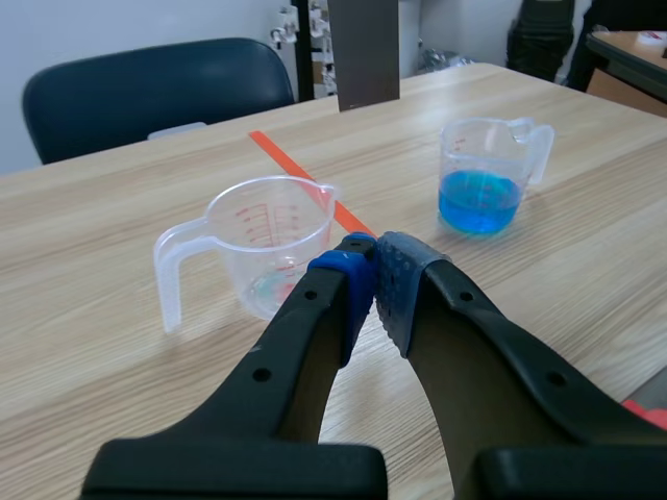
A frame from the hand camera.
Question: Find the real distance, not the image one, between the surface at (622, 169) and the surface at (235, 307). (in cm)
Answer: The distance is about 49.5 centimeters.

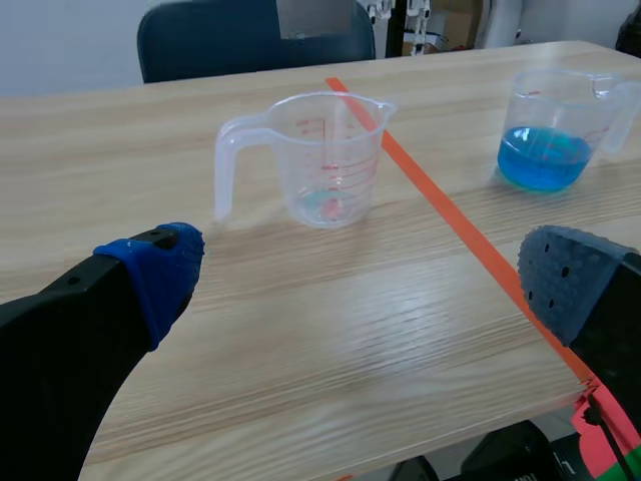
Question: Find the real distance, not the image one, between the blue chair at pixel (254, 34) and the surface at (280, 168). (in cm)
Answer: The distance is about 54.7 centimeters.

